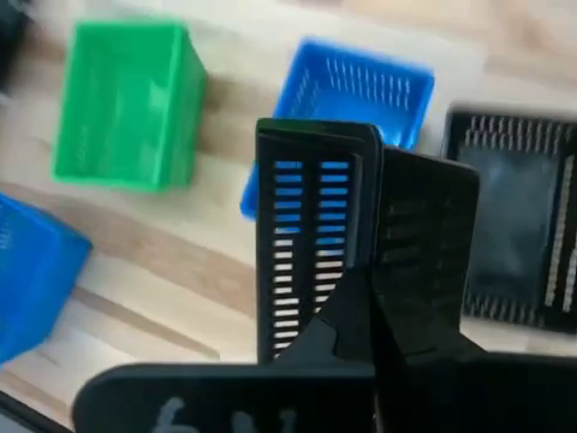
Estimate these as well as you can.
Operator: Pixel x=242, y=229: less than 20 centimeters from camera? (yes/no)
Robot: no
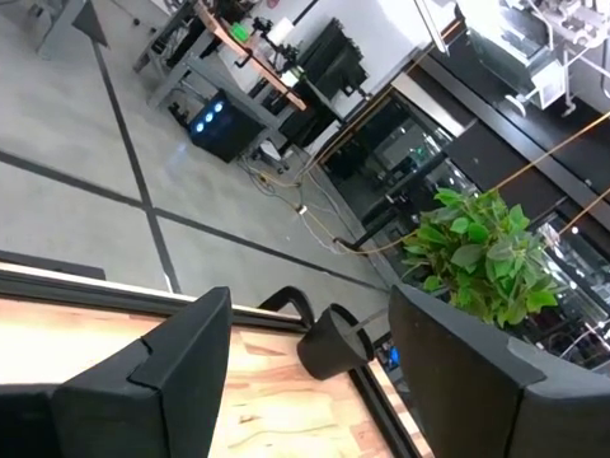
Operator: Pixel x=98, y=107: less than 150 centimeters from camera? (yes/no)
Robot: no
